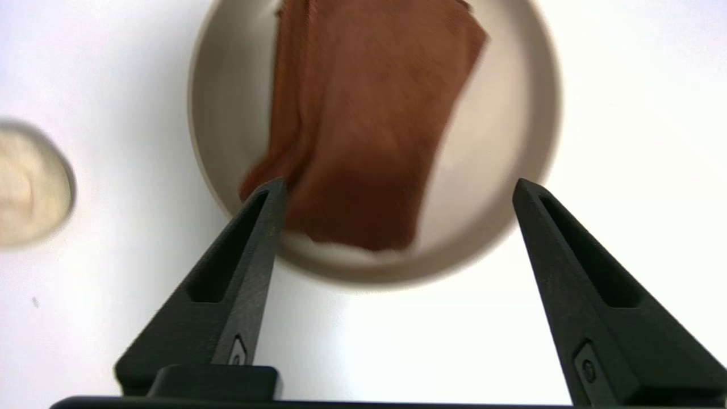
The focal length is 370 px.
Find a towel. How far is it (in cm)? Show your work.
Pixel: (377, 55)
Opposite edges: (272, 95), (442, 132)
Size in pixels = sqrt((442 - 272)^2 + (132 - 95)^2) = 174 px
True size: about 10.4 cm
Distance from the camera = focal length * true size / size in pixels = 370 * 10.4 / 174 = 22.1 cm
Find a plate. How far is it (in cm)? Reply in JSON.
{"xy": [501, 134], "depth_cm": 23.9}
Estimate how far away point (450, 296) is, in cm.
25.0
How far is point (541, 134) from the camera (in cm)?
22.2
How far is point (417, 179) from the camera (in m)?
0.216
